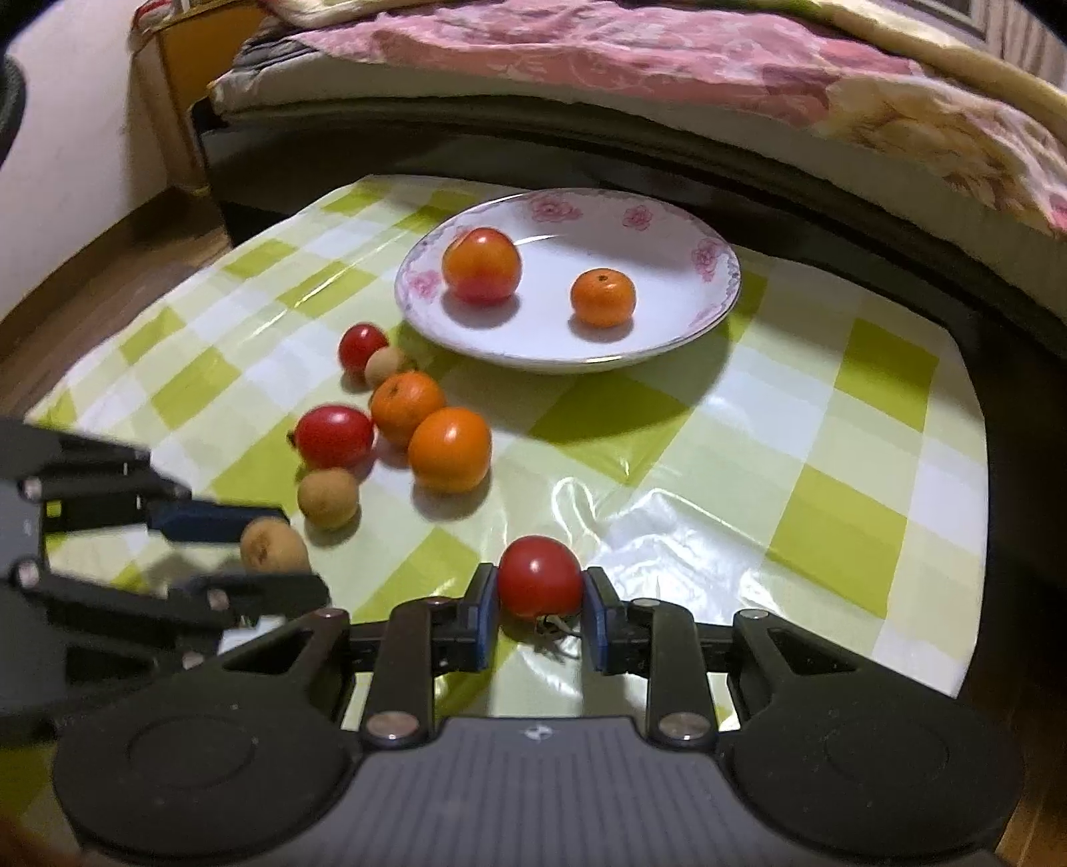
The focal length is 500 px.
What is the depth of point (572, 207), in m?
0.30
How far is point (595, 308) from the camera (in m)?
0.24
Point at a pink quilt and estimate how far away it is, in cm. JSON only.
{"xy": [600, 47], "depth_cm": 21.8}
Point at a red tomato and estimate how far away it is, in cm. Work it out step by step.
Position in the image: (539, 577)
Edge pixels: (540, 535), (540, 617)
Apparent size = 617 − 535 = 82 px
Physical size ≈ 2.4 cm
Distance = focal length × physical size / apparent size = 500 × 2.4 / 82 = 14.6 cm
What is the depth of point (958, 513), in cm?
17.0
